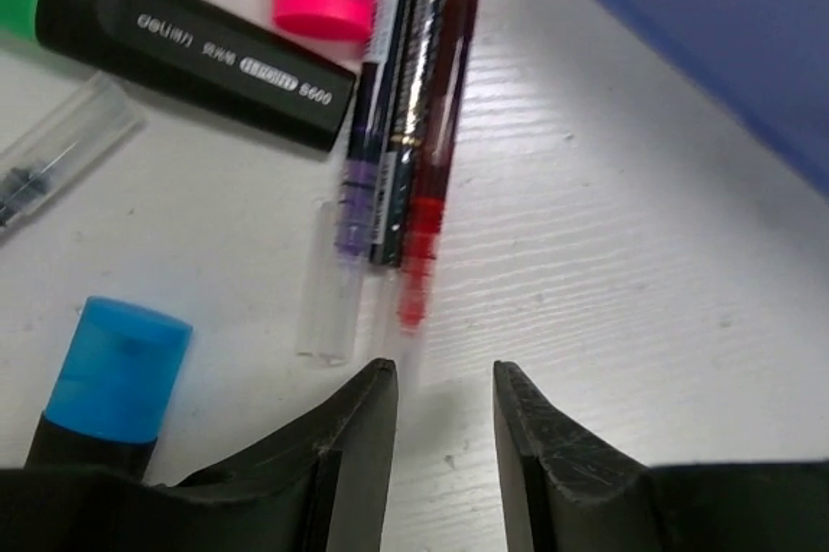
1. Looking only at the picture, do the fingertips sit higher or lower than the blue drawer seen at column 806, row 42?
Lower
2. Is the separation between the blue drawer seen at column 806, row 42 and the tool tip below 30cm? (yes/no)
Yes
